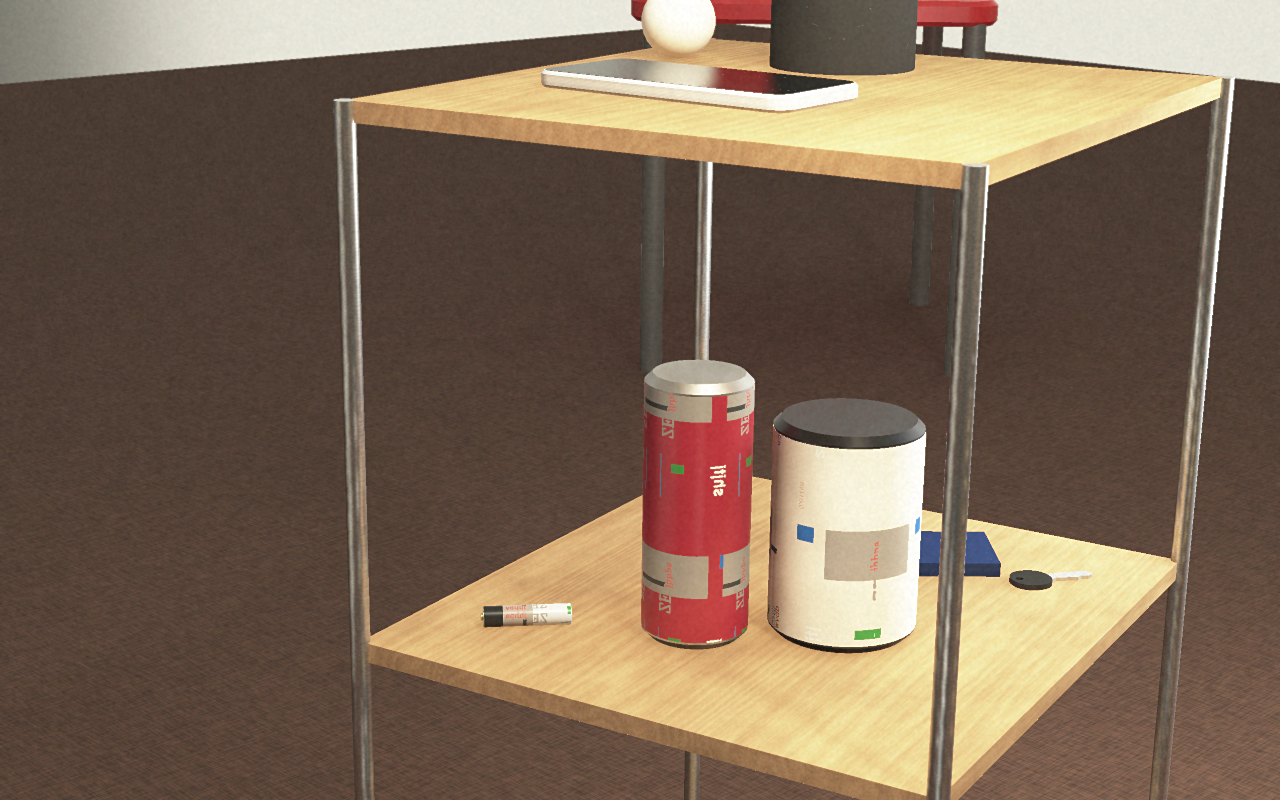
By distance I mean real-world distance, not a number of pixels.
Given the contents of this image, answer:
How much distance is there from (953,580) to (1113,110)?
24.6cm

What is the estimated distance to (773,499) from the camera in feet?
3.226

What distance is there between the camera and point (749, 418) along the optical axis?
959mm

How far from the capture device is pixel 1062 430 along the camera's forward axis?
2.289 meters

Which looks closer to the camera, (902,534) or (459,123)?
(459,123)

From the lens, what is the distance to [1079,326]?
276.3cm

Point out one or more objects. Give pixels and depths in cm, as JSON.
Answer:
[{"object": "key", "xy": [1043, 579], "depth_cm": 106.8}, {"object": "can", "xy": [697, 502], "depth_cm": 95.5}]

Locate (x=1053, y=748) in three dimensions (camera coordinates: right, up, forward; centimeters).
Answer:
(30.8, -26.0, 150.2)

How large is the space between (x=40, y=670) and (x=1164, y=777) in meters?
0.913

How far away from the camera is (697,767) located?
4.305ft

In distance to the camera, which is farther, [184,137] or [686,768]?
[184,137]

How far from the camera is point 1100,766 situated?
1474mm

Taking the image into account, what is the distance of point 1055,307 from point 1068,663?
6.420ft

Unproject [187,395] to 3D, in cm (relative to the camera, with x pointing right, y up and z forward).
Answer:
(-53.6, 0.5, 238.4)

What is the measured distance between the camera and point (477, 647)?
980 mm

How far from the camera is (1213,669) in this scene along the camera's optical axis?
5.400 ft

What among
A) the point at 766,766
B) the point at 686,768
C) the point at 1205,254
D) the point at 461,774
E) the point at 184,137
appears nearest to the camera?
the point at 766,766

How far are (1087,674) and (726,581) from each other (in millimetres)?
749
